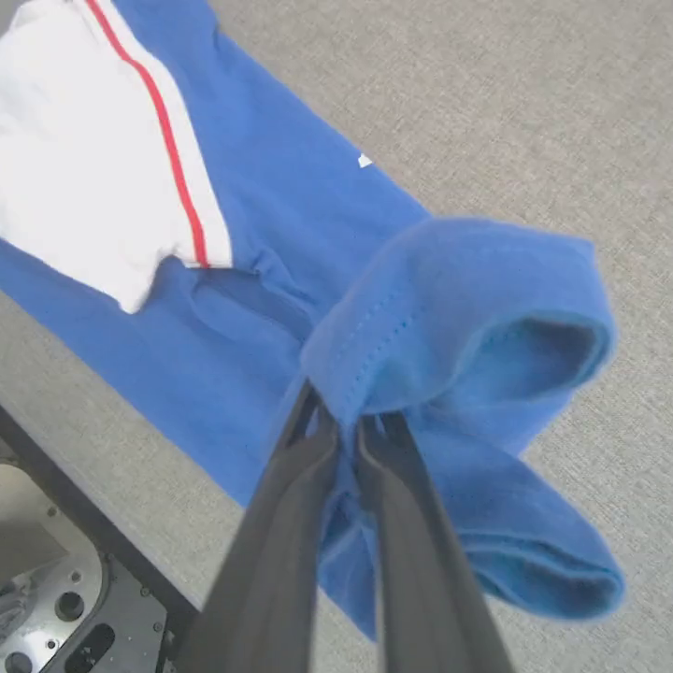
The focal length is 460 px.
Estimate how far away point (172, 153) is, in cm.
21.1
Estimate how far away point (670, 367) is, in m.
0.202
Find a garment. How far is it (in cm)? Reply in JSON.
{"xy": [196, 333], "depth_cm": 21.2}
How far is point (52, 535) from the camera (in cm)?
43.5
